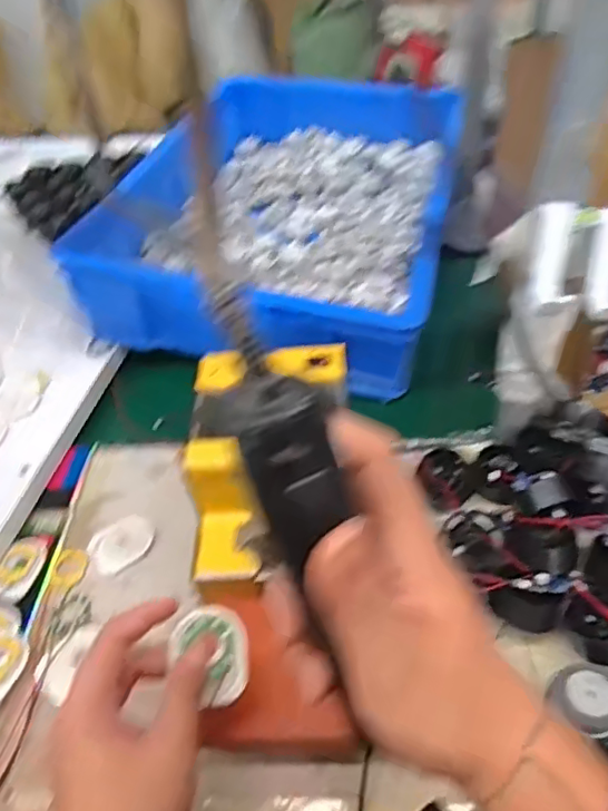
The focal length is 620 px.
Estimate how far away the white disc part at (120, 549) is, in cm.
58.9
